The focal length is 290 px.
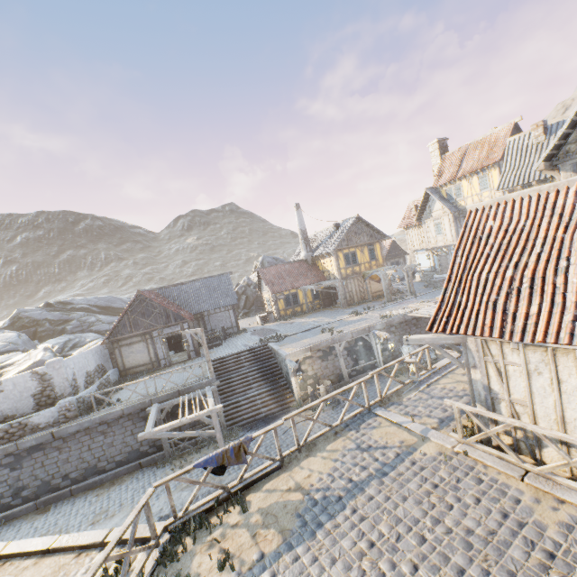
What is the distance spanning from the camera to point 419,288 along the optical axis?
31250mm

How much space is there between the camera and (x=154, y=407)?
14.9m

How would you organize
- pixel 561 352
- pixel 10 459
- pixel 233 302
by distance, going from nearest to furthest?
pixel 561 352 < pixel 10 459 < pixel 233 302

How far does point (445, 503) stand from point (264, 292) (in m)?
27.8

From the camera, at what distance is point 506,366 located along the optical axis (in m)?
6.38

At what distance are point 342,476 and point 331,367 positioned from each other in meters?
12.1

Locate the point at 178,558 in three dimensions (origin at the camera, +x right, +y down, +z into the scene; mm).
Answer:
(-2270, 5550, 5930)

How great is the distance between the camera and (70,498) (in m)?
14.1

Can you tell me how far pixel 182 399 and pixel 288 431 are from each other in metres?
5.95

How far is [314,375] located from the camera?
18844 millimetres

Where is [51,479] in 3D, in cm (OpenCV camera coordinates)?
(-1161, 935, 1415)

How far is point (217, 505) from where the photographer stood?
283 inches

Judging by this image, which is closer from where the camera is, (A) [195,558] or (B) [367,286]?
(A) [195,558]

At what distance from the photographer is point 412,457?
739cm

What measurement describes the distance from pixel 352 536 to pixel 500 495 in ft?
10.3

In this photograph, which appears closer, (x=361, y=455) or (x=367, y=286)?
(x=361, y=455)

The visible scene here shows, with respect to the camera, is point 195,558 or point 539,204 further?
point 539,204

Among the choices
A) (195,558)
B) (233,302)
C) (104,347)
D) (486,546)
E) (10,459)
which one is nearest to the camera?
(486,546)

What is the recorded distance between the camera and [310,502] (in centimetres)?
670

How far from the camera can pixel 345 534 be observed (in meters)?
5.76

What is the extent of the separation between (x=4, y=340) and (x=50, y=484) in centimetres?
1816

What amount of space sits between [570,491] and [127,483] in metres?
16.9

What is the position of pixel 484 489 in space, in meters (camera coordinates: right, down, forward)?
(4.12, 4.23, 6.05)
